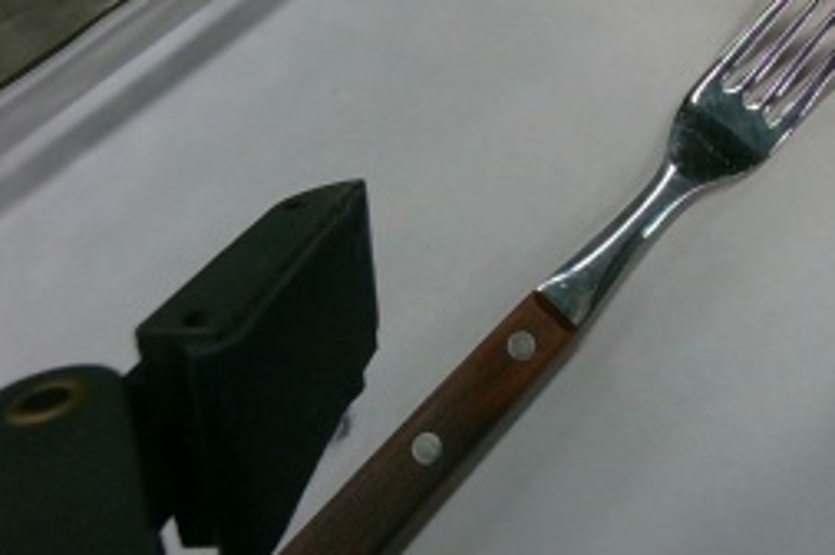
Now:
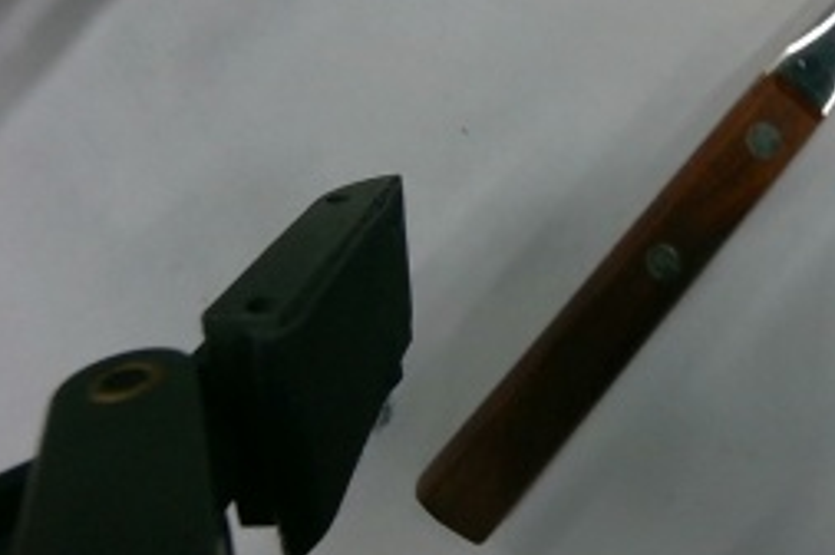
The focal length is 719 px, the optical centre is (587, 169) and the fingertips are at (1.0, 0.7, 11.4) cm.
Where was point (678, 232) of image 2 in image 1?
[443, 423]
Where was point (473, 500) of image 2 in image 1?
out of view
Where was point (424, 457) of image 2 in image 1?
out of view
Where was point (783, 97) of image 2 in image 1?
[540, 311]
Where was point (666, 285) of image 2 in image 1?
[434, 468]
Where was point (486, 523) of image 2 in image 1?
out of view
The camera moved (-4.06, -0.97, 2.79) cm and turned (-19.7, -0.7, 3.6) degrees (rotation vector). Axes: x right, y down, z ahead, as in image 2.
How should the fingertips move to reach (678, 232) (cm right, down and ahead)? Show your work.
Same point in image 1: (443, 423)
Lens distortion: small
Without the rotation = (443, 423) rotated by (19.7, 0.7, -3.6) degrees = (468, 173)
Shift in x = 468 − 678 = -210 px
Pixels from centre = 468 − 587 = -119 px
Depth = (focal length × move right − pixels from centre × move ahead) ÷ shift = (719 × (-4.06) − (-119) × 2.79) ÷ (-210) = (-2919.14 − (-332.01)) ÷ (-210) = -2587.13 ÷ (-210) = 12.3 cm
Right of the camera = (x − centre x) × depth ÷ focal length = (678 − 587) × 12.3 ÷ 719 = 1.6 cm
Down from the camera = (y − centre y) × depth ÷ focal length = (232 − 169) × 12.3 ÷ 719 = 1.1 cm
From the fingertips = (right, down, depth) − fingertips = (1.6, 1.1, 12.3) − (1.0, 0.7, 11.4) = (0.6, 0.4, 0.9) cm
Between the fingers? maybe
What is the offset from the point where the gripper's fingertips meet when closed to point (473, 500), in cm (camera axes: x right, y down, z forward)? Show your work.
Same point in image 1: out of view, so can't triangulate
Depth by eye ≈ 12.6 cm
Right of the camera = (x − centre x) × depth ÷ focal length = (473 − 587) × 12.6 ÷ 719 = -2.0 cm
Down from the camera = (y − centre y) × depth ÷ focal length = (500 − 169) × 12.6 ÷ 719 = 5.8 cm
From the fingertips = (right, down, depth) − fingertips = (-2.0, 5.8, 12.6) − (1.0, 0.7, 11.4) = (-3.0, 5.1, 1.2) cm
Between the fingers? no
